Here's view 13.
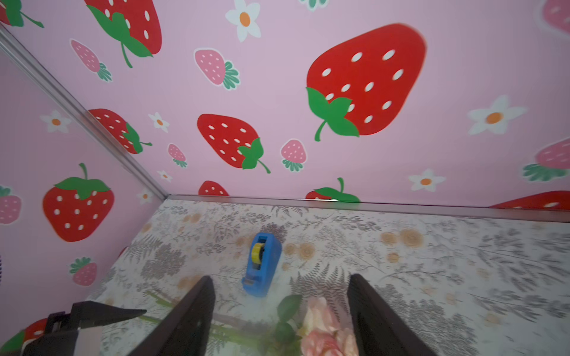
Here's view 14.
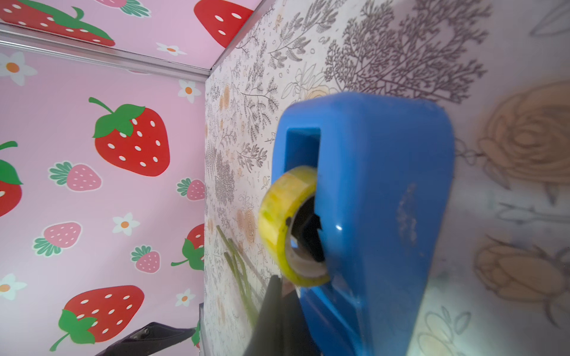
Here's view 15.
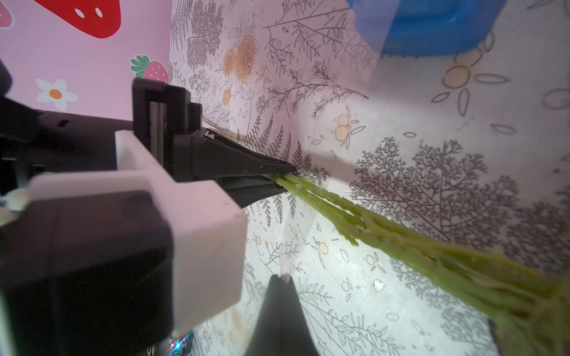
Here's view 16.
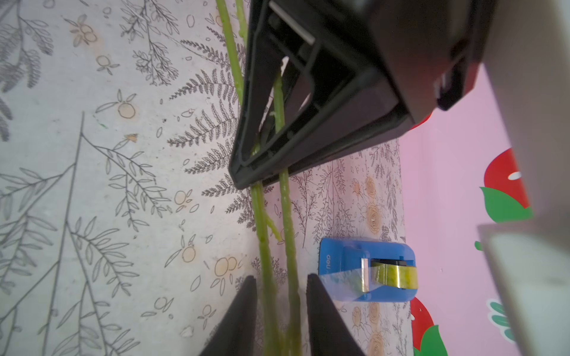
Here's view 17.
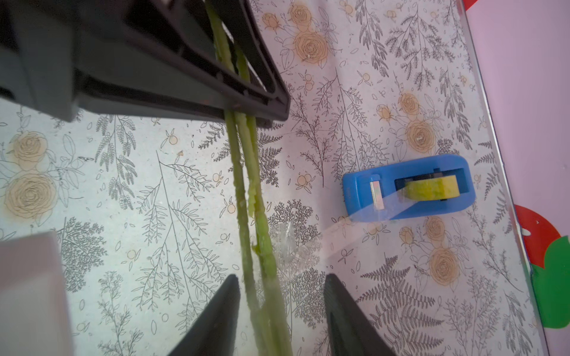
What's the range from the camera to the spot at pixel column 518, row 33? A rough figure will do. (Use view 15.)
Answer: 3 inches
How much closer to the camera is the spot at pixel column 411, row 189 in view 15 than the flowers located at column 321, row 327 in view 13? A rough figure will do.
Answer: 8 inches
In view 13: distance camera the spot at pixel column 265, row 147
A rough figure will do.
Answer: 20 inches
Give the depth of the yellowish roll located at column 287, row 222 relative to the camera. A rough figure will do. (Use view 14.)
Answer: 3 inches
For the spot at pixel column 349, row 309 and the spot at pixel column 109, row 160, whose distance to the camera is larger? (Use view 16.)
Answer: The spot at pixel column 349, row 309
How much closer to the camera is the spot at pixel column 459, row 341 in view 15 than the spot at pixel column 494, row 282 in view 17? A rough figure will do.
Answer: 6 inches
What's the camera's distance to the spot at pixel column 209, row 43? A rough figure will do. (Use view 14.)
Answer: 16 inches
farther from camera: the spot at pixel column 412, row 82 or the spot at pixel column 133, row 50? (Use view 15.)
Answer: The spot at pixel column 133, row 50
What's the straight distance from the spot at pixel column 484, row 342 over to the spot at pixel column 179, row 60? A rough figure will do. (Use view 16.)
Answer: 19 inches
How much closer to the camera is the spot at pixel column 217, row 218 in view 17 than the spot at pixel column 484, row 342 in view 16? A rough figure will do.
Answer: 3 inches
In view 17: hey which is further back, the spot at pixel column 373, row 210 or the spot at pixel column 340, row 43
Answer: The spot at pixel column 340, row 43
